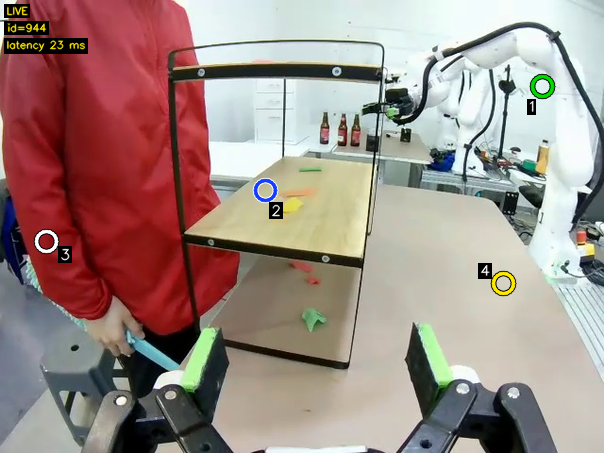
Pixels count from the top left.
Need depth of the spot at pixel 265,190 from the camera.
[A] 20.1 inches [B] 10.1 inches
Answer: A
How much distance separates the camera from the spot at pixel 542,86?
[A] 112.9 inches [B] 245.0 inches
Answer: A
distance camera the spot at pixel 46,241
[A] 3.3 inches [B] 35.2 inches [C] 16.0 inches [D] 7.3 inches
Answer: C
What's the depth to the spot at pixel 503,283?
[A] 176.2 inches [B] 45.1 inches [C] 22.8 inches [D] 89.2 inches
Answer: C
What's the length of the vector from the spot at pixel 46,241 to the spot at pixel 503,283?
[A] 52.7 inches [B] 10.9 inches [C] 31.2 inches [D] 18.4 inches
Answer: C
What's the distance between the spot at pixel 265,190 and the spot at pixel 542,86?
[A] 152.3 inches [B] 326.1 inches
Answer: A
